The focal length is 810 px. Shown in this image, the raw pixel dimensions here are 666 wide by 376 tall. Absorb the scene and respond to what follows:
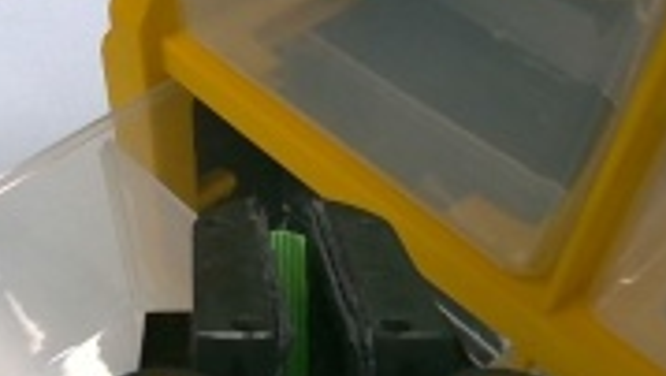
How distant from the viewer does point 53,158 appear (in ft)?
0.668

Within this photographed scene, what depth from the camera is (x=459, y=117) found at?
0.161 metres

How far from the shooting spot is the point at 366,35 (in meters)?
0.171

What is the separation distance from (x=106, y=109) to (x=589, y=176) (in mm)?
278

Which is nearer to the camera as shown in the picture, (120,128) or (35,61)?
(120,128)

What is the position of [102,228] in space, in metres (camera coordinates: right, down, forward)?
(-0.068, 0.012, 0.230)

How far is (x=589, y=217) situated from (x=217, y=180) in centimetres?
15.3

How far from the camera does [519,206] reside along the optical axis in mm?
159

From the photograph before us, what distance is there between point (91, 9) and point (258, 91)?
264 mm

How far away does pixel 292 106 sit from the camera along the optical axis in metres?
0.197

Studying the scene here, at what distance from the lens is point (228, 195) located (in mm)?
285

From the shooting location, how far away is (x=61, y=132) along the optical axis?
1.182 ft

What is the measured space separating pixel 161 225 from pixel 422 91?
0.083m

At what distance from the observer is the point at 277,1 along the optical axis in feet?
0.608

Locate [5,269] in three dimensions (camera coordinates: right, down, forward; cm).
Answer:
(-8.9, 2.2, 21.0)

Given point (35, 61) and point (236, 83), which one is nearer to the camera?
point (236, 83)

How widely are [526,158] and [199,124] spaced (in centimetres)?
11.7

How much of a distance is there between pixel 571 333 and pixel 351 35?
7.3 cm

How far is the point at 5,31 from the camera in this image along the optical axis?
1.353ft

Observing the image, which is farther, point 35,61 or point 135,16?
point 35,61

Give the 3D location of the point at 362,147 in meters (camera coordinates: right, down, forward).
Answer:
(0.006, -0.009, 0.184)
